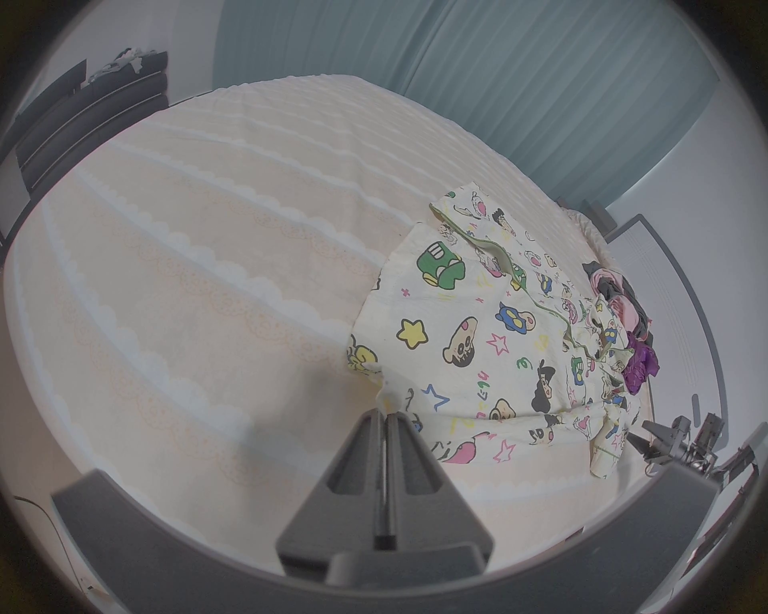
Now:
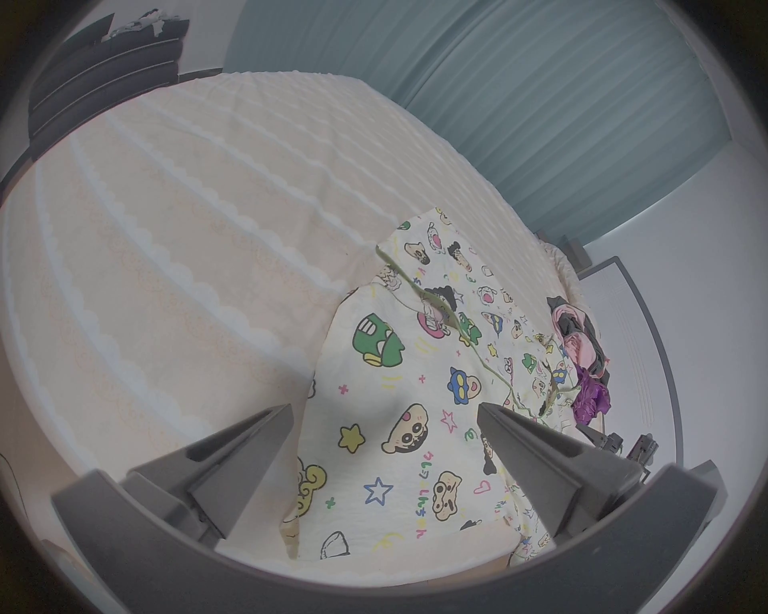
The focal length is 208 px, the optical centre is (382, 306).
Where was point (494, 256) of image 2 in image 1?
[528, 226]
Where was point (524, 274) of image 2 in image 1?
[557, 242]
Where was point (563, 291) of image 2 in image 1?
[595, 256]
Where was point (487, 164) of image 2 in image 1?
[495, 138]
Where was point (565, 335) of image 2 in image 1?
[607, 299]
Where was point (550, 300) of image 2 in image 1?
[585, 266]
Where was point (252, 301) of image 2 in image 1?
[318, 291]
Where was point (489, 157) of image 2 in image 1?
[496, 130]
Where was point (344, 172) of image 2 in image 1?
[372, 157]
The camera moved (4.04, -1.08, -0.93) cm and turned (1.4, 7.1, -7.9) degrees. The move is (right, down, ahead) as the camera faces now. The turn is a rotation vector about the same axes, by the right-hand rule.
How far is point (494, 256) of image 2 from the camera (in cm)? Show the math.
Same point in image 1: (528, 226)
Lens distortion: too large to triangulate
Depth by eye ~ 46.7 cm
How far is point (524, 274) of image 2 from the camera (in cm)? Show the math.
Same point in image 1: (557, 242)
Lens distortion: too large to triangulate
Depth by eye ~ 56.7 cm
